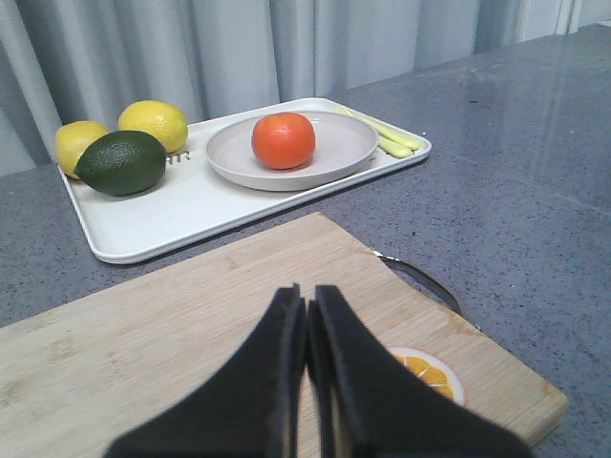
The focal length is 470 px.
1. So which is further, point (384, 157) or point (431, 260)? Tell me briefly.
Point (384, 157), by depth.
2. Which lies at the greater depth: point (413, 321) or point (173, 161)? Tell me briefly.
Farther: point (173, 161)
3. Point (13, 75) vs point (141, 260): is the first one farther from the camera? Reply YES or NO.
YES
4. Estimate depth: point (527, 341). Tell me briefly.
That's 29.9 centimetres.
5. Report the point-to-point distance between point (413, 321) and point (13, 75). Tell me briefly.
Roughly 51.8 centimetres in a straight line.
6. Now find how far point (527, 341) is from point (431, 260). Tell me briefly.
I'd say 9.6 centimetres.
